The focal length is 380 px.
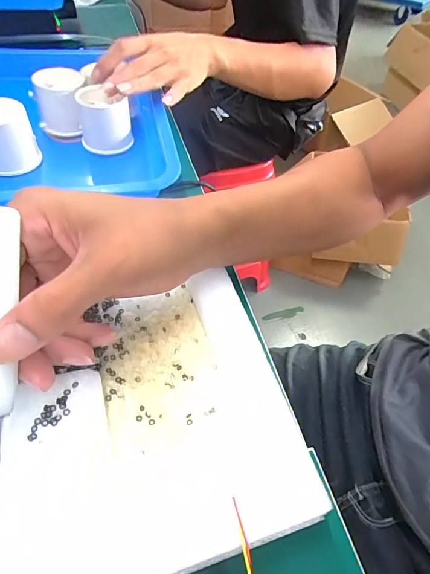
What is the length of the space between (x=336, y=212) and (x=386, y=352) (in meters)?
0.207

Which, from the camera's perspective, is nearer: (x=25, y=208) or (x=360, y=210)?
(x=25, y=208)

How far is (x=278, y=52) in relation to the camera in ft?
1.808

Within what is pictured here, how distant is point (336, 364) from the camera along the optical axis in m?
0.477

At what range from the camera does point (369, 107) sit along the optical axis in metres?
1.826

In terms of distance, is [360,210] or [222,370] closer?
[222,370]

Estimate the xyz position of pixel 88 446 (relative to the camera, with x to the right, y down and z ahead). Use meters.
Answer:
(-0.066, 0.084, 0.200)

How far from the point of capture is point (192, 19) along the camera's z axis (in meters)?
1.067

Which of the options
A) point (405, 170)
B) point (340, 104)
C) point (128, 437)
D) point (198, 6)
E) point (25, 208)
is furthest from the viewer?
point (340, 104)

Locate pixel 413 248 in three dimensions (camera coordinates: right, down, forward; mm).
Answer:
(685, -132, 1309)

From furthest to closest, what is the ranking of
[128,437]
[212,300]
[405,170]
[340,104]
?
[340,104], [405,170], [212,300], [128,437]

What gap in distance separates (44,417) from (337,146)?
183.9 centimetres

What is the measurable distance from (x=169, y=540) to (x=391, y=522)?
0.267 metres

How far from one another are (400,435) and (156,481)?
251 mm

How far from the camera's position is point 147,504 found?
7.44 inches

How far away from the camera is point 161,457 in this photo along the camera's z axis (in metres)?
0.206

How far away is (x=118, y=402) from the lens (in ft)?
0.734

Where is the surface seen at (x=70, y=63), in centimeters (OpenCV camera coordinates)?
(-20.2, -31.1, 53.0)

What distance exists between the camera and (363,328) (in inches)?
47.86

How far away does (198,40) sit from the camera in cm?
46.2

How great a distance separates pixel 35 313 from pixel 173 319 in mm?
112

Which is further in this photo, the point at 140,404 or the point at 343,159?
the point at 343,159

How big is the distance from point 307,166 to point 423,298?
1.121 metres
